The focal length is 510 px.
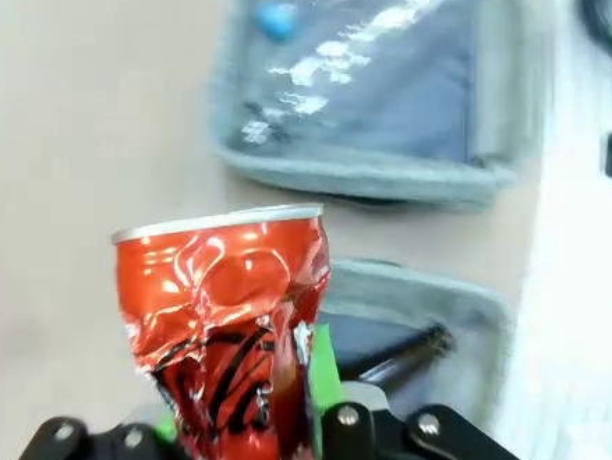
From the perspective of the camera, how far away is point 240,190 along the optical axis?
413mm

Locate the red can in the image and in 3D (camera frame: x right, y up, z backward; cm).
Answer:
[222,357], at (-1.7, -2.7, -10.3)

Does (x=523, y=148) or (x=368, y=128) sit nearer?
(x=523, y=148)

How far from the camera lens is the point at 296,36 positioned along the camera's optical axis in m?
0.401

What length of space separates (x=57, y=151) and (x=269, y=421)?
16.08 inches

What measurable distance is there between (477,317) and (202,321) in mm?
319

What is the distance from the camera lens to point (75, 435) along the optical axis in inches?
3.95

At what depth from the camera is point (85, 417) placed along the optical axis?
1.288 feet

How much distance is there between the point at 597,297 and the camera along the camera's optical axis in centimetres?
51.9

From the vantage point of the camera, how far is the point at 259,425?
10.5cm

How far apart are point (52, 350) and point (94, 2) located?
1.138ft

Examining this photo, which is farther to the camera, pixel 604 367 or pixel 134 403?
pixel 604 367

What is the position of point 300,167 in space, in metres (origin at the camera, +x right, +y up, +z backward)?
(-0.003, 0.040, -0.322)

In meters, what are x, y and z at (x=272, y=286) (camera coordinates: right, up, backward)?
(-0.007, -0.012, -0.106)

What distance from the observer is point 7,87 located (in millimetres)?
442

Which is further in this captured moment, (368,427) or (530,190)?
(530,190)

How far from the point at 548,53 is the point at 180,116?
454 mm

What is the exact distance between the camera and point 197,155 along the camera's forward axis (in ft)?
1.376
